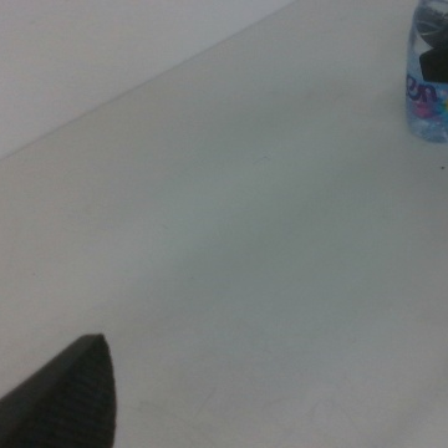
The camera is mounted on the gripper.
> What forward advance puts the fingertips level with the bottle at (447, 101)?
0.348 m along the approach axis.
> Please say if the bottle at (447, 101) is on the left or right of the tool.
From what I can see, right.
